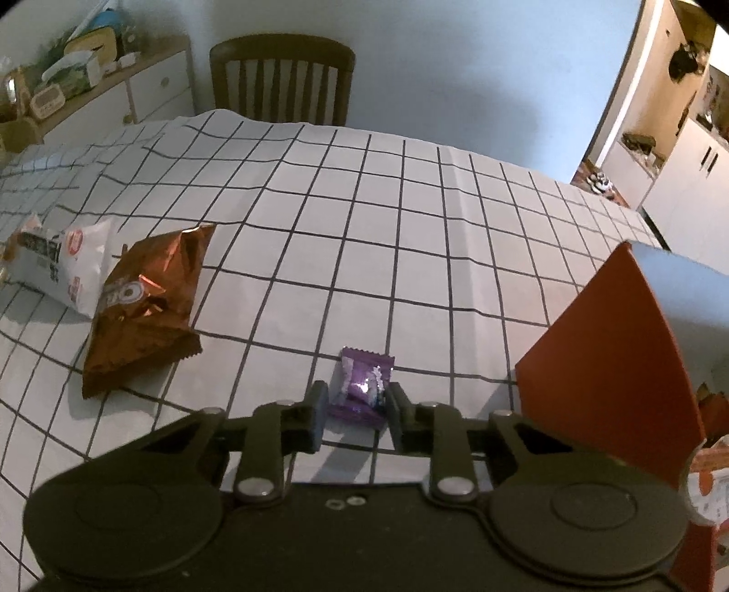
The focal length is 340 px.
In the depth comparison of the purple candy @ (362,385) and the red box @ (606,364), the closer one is the red box.
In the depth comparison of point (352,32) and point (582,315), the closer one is point (582,315).
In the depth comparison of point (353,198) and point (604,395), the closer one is point (604,395).
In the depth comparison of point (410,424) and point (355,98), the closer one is point (410,424).
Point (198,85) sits 80.3 cm from the camera.
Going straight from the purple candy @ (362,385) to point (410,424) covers 5.8 cm.
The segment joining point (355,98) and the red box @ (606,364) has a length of 97.8 cm.
